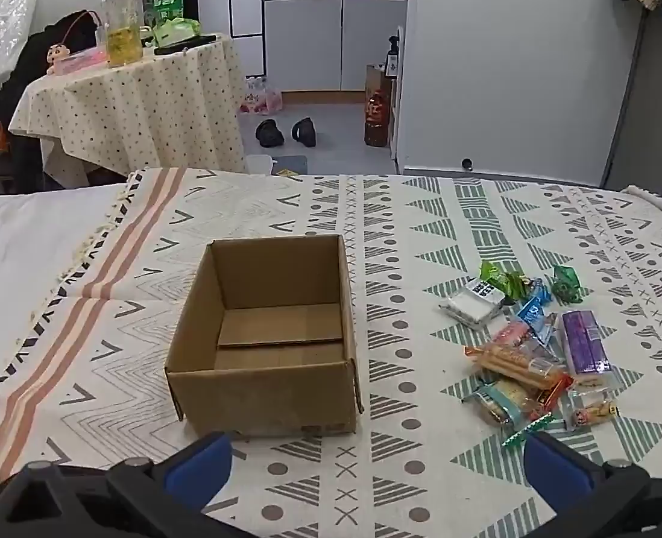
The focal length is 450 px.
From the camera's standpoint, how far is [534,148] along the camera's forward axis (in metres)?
1.72

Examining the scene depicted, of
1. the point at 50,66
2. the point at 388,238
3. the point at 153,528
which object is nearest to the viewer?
the point at 153,528

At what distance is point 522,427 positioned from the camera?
0.37 metres

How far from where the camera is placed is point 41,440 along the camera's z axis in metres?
0.38

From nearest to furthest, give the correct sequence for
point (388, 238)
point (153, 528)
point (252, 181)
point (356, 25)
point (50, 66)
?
point (153, 528) → point (388, 238) → point (252, 181) → point (50, 66) → point (356, 25)

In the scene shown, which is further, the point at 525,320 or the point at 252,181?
the point at 252,181

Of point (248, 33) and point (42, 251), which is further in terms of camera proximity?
point (248, 33)

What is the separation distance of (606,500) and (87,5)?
1966 mm

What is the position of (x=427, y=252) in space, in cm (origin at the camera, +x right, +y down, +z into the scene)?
(13.9, -2.5, 64.1)

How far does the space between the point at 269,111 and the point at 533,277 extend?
232.4cm

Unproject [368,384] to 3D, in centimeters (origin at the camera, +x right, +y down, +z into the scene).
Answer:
(3.7, 11.6, 44.0)

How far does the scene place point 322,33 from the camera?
2.55 m

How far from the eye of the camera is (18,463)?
35.1 centimetres

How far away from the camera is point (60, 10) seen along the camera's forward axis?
4.400 ft

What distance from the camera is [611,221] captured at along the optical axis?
0.71 metres

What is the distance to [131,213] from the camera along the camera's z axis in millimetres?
781

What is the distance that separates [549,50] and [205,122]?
132.9 centimetres

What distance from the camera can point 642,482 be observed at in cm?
6.9

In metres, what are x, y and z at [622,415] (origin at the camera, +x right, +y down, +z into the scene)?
(0.305, 0.147, 0.380)

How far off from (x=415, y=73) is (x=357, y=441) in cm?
159.1

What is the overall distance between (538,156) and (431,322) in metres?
1.54

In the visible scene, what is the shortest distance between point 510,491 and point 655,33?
1800 mm

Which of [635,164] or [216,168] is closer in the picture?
[216,168]
